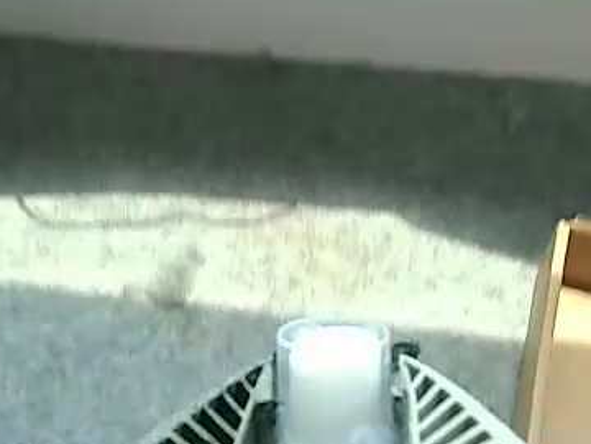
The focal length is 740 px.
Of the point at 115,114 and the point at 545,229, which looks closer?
the point at 545,229

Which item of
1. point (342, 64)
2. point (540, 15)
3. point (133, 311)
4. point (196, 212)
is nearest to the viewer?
point (133, 311)

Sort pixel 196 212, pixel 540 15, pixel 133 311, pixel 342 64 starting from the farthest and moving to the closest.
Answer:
1. pixel 342 64
2. pixel 540 15
3. pixel 196 212
4. pixel 133 311

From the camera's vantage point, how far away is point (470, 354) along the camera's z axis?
1.191 ft

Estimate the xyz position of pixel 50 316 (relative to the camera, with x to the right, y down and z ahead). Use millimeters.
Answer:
(-122, 47, 369)

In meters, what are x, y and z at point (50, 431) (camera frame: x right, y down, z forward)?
(-0.111, 0.095, 0.334)

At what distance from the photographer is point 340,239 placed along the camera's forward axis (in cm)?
40.1

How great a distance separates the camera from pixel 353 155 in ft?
1.426

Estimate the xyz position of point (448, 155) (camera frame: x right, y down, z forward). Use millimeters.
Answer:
(90, -39, 437)

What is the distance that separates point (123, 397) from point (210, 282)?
7.3 centimetres

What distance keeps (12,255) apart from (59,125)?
0.293 feet

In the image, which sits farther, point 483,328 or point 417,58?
point 417,58

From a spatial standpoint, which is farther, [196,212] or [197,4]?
[197,4]

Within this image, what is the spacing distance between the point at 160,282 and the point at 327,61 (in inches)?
7.32

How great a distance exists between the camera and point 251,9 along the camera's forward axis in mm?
452

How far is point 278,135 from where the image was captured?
1.445 feet

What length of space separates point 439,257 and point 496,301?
0.038 m

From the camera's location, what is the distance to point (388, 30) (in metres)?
0.456

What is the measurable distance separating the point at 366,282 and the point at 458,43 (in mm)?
171

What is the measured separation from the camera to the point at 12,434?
1.093 feet

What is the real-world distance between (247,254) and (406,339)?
95 mm

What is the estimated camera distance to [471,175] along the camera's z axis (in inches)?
16.89

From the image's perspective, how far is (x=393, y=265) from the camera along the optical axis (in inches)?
15.44
